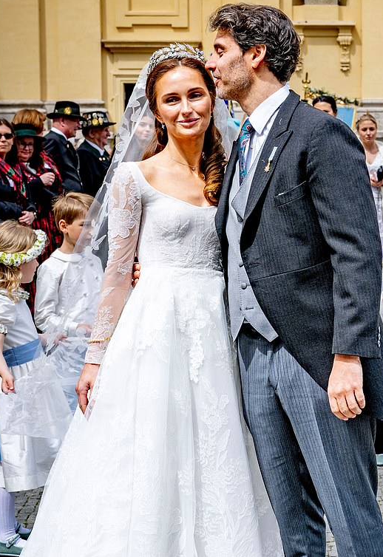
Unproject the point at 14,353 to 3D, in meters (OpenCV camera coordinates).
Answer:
(-0.92, 0.39, 5.00)

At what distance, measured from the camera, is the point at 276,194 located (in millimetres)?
2979

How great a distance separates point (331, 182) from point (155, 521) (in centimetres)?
120

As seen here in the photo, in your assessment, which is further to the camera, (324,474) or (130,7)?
(130,7)

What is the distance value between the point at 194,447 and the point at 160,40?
14612mm

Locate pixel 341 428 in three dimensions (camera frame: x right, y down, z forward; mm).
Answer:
(467, 464, 2955)

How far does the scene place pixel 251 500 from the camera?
322cm

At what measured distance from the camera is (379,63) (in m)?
16.4

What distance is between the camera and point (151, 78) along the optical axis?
3.54m

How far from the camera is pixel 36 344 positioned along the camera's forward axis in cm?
510

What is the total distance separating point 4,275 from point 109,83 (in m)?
12.4

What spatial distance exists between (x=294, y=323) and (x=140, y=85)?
1299 mm

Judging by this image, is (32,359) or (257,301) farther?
(32,359)

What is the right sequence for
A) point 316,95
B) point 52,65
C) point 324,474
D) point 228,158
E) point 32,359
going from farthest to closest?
point 52,65, point 316,95, point 32,359, point 228,158, point 324,474

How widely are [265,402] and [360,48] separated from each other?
568 inches

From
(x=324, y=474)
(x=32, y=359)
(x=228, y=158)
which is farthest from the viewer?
(x=32, y=359)

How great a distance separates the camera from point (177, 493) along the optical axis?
3142mm

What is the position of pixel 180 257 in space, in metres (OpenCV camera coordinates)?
(-0.04, -0.07, 3.37)

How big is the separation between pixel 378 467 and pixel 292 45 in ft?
12.0

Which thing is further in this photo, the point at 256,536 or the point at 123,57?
the point at 123,57

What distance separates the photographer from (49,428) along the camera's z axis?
4714mm

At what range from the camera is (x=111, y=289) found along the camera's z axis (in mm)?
3460

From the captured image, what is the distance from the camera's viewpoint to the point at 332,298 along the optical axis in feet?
9.73
